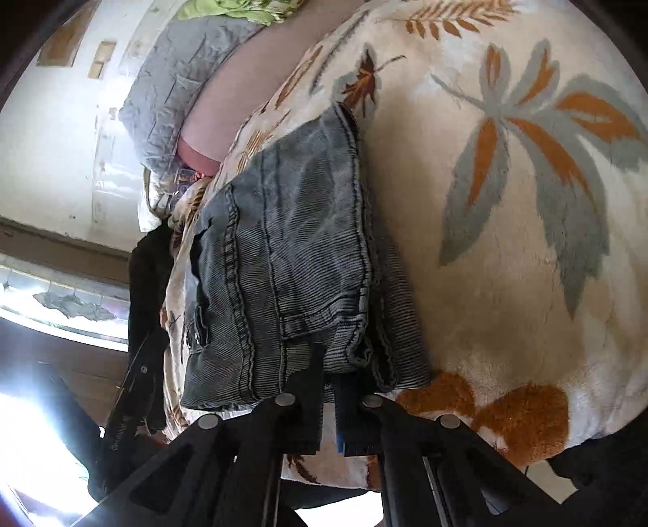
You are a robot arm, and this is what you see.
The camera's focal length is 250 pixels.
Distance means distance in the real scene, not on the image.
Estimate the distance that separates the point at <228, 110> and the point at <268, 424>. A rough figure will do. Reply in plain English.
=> Somewhere around 27 inches.
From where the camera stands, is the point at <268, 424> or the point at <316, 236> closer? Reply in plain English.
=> It's the point at <268, 424>.
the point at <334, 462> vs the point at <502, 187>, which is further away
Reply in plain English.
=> Probably the point at <334, 462>.
